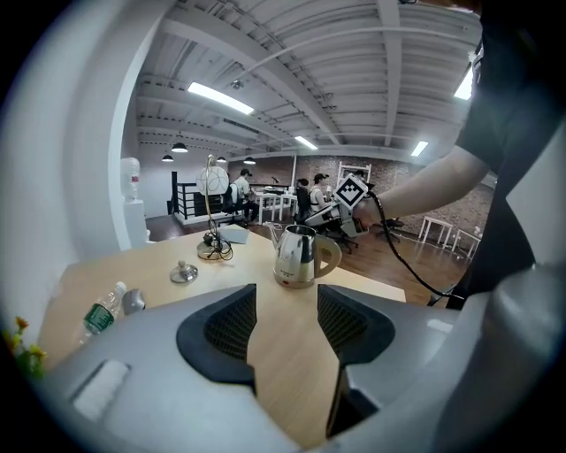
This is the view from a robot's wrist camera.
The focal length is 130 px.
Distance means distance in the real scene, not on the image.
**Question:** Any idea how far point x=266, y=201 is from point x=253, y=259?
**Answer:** 4.05 metres.

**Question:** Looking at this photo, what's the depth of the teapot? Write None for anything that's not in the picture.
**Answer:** 0.38 metres.

